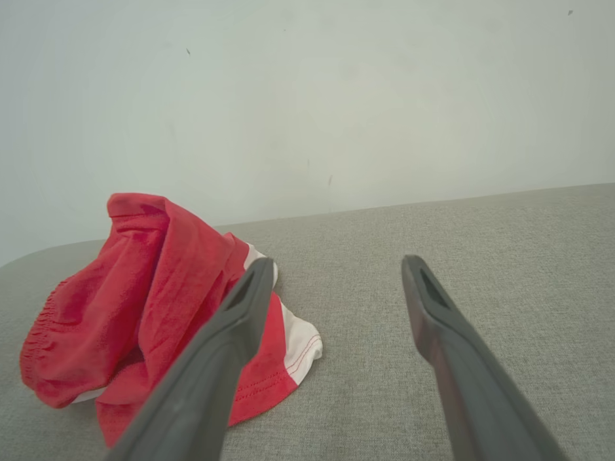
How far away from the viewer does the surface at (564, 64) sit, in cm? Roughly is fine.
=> About 43 cm.
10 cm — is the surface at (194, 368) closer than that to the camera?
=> yep
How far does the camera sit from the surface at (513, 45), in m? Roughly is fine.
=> I'd say 0.44 m.
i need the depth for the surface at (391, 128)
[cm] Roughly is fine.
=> It's about 53 cm away.
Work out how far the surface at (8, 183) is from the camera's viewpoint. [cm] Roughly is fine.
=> Looks like 77 cm.
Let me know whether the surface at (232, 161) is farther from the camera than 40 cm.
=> yep
